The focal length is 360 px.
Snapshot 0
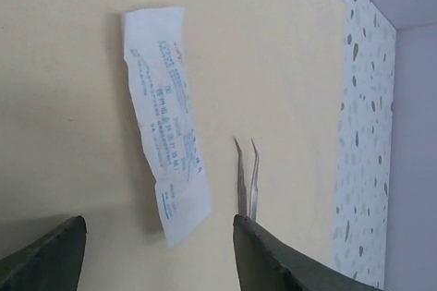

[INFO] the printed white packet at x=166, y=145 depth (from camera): 0.177 m.
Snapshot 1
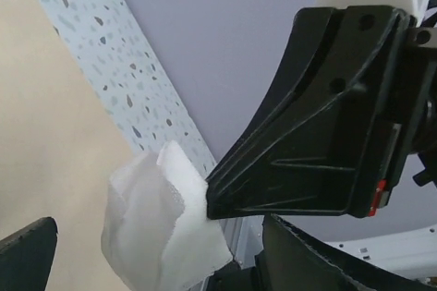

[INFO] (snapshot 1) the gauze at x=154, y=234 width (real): 0.046 m.
